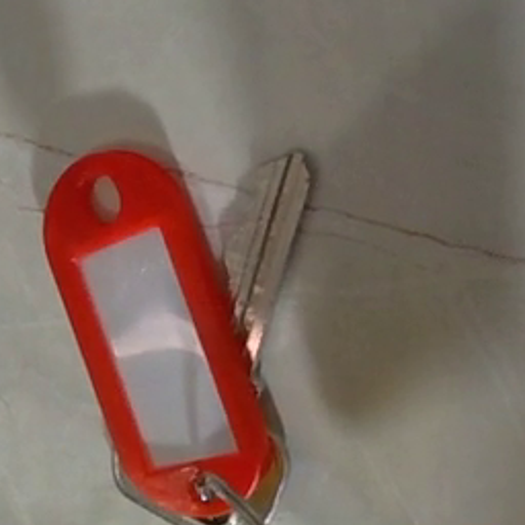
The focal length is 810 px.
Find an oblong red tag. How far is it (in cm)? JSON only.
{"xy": [146, 298], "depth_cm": 10.5}
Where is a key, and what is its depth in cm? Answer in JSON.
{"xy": [277, 185], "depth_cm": 9.4}
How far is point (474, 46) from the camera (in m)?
0.08
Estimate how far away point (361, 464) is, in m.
0.10
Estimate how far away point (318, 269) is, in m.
0.10
